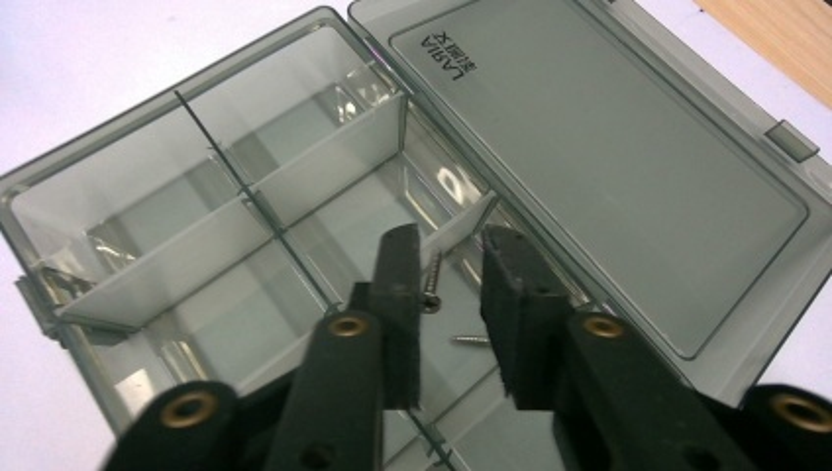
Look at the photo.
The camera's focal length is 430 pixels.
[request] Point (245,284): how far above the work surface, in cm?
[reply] Point (245,284) is 0.0 cm above the work surface.
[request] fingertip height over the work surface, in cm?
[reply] To bring its tips level with the work surface, the hand must descend 5.8 cm.
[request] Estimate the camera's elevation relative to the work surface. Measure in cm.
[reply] The lens's height over the work surface is 16.6 cm.
